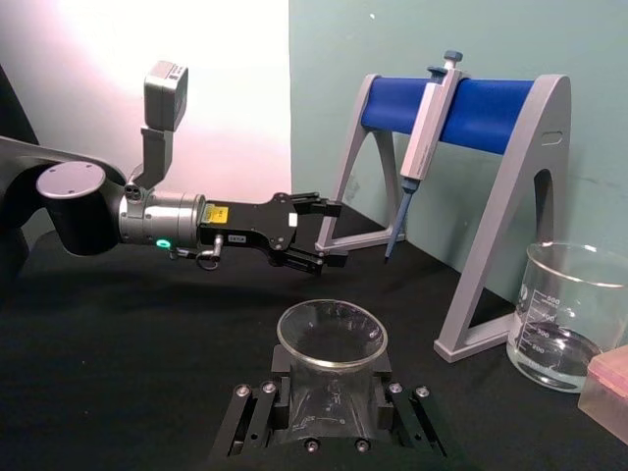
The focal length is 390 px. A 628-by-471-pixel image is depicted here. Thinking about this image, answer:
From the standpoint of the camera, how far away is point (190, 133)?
1.016 meters

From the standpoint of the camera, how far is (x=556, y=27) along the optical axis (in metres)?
0.398

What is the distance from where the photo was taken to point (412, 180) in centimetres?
43.0

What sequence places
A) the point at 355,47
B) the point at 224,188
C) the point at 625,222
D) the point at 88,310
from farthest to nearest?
1. the point at 224,188
2. the point at 355,47
3. the point at 88,310
4. the point at 625,222

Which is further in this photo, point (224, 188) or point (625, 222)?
point (224, 188)

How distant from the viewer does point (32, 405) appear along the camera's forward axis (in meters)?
0.328

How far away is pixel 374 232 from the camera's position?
2.372 feet

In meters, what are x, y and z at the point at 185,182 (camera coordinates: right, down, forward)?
(-0.346, -0.148, 1.064)

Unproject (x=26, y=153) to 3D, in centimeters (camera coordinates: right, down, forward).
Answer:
(-28.8, -8.3, 38.6)

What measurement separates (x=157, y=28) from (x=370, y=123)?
652 mm

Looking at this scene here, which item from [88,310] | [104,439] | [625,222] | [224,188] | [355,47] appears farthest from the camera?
[224,188]

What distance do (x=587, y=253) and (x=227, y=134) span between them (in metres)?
0.886

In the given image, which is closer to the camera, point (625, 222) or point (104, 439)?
point (104, 439)

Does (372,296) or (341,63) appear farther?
(341,63)

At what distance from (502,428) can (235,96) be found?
0.945 m

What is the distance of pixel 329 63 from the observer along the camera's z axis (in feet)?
2.763

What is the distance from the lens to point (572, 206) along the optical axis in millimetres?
410

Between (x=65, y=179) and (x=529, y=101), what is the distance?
16.67 inches

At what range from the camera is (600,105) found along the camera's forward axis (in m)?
0.372

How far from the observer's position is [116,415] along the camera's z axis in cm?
32.0

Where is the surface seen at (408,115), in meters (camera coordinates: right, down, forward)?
(0.119, -0.148, 0.473)

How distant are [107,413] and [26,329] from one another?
184mm

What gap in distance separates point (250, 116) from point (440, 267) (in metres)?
0.693
